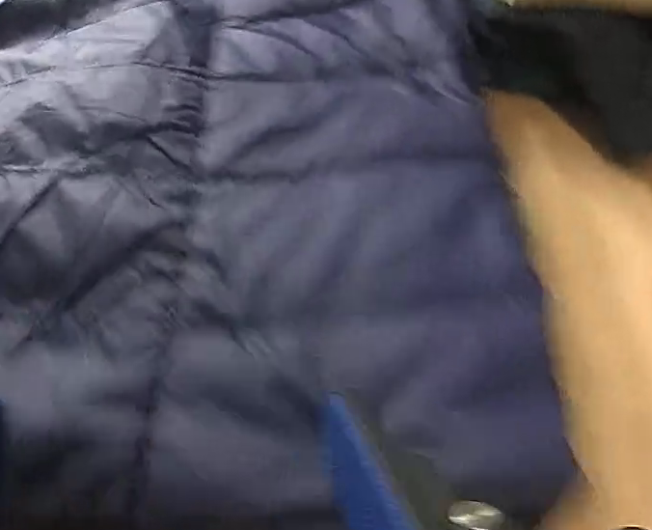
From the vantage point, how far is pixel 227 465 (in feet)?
0.441

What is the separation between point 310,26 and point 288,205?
0.108 meters

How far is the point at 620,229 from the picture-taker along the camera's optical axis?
0.199 meters

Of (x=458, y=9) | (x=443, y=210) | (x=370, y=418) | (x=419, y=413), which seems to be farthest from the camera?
(x=458, y=9)

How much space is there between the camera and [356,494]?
99 millimetres

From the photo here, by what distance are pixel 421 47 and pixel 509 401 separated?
0.488 feet

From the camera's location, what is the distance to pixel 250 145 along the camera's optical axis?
20.4cm

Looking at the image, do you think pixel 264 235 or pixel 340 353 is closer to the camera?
pixel 340 353

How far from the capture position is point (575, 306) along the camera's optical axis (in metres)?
0.182

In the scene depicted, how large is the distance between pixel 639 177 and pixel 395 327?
13.5 centimetres

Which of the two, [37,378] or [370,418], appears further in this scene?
[37,378]

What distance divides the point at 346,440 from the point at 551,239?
12.8 centimetres

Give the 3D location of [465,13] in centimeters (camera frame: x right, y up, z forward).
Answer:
(6.3, 10.1, 22.7)

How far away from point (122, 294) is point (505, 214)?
0.118 m

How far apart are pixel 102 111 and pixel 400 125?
0.111 meters

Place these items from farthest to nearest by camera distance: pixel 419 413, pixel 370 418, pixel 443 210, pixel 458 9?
pixel 458 9, pixel 443 210, pixel 419 413, pixel 370 418

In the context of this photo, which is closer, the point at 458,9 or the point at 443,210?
the point at 443,210

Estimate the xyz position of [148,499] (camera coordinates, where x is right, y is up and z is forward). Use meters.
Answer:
(-0.040, -0.057, 0.131)

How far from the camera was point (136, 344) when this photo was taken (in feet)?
0.518

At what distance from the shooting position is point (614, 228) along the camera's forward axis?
0.199 m

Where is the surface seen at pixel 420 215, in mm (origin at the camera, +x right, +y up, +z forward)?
(28, 14, 175)

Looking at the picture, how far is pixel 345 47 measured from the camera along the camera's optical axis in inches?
9.35

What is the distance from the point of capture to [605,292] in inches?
7.26
